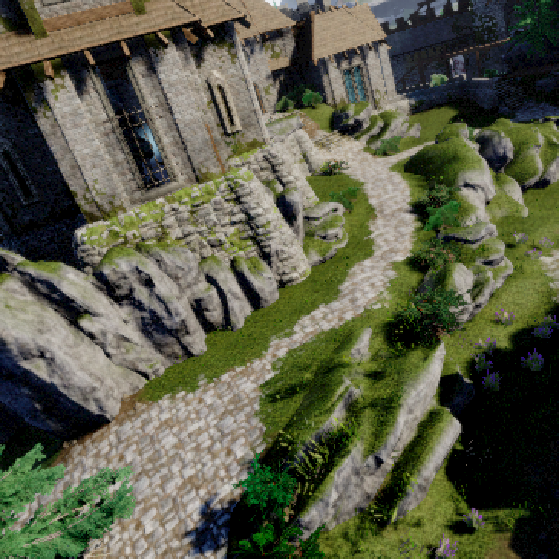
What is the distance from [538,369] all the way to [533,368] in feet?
0.61

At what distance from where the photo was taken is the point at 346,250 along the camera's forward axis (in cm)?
2237

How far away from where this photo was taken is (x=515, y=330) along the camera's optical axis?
1721 cm

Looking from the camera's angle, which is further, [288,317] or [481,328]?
[288,317]

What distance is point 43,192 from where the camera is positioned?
20.7 metres

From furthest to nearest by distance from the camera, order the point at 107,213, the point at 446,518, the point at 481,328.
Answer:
the point at 107,213 → the point at 481,328 → the point at 446,518

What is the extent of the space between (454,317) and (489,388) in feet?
8.13

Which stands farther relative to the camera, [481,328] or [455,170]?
[455,170]

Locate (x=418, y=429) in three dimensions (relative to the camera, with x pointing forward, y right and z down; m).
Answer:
(13.47, 3.91, 4.14)

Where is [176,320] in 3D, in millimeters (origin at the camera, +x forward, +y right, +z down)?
(17494, -3498, 1404)

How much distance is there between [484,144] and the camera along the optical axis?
2914cm

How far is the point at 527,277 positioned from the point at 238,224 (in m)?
12.0

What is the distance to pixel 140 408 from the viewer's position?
55.9 feet

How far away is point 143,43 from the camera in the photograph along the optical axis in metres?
17.9

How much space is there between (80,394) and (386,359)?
983cm

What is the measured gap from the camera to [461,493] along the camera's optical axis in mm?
12622

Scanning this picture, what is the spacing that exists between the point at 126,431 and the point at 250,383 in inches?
171

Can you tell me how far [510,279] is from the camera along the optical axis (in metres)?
19.2

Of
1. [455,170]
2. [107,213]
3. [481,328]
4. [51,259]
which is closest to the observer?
[481,328]

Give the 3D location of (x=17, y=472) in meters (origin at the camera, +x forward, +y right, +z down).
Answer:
(11.09, -5.51, 4.08)

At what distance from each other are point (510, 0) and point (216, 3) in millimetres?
50273

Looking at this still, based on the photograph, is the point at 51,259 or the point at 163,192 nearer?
the point at 163,192

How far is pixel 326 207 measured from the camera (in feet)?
76.9
